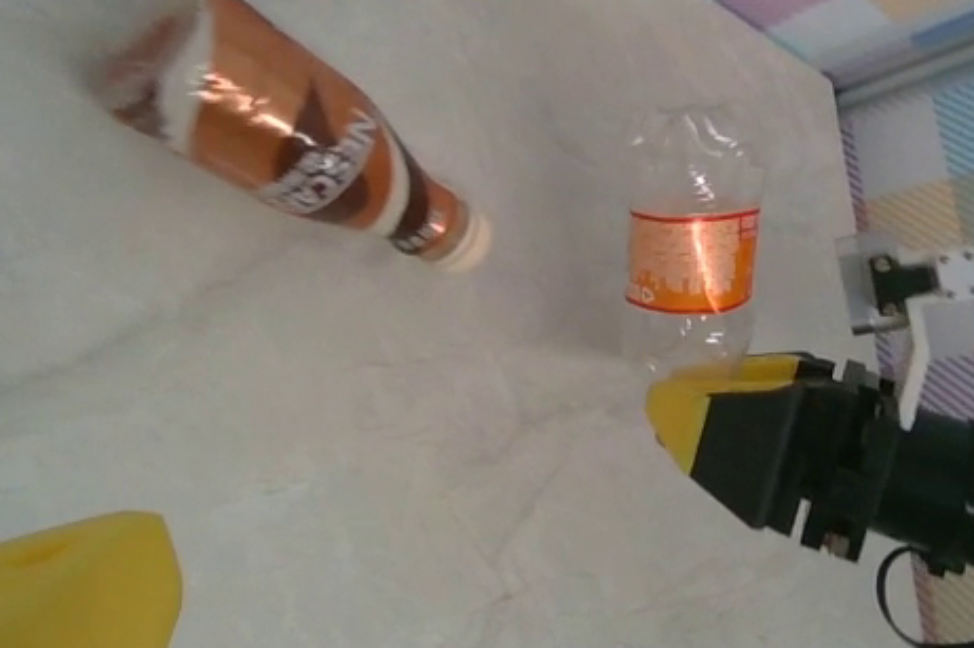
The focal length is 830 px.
**From the camera's view, does putting your hand on the right side of the orange-labelled bottle at (691, 241) and pushing move the orange-labelled bottle at (691, 241) toward the brown-labelled bottle at (290, 155)? Format: JSON**
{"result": "yes"}

**In the camera image, is it false that the orange-labelled bottle at (691, 241) isn't on the brown-labelled bottle at (290, 155)'s left? Format: JSON**
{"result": "no"}

